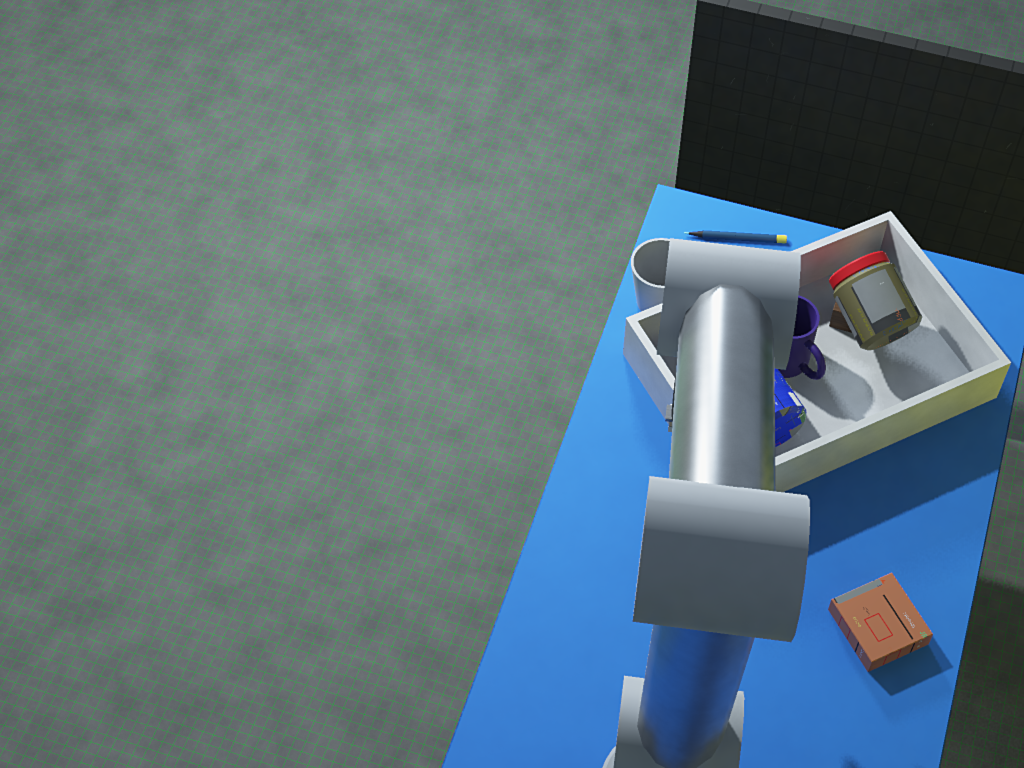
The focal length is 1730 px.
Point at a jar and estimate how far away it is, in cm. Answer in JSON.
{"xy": [875, 301], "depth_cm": 206.2}
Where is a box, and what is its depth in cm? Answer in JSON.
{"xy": [880, 622], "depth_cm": 191.7}
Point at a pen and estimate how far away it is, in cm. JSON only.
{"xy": [739, 236], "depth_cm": 224.8}
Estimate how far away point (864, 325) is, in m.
2.070
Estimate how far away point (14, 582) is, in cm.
267.9
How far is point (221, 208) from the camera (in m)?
3.101
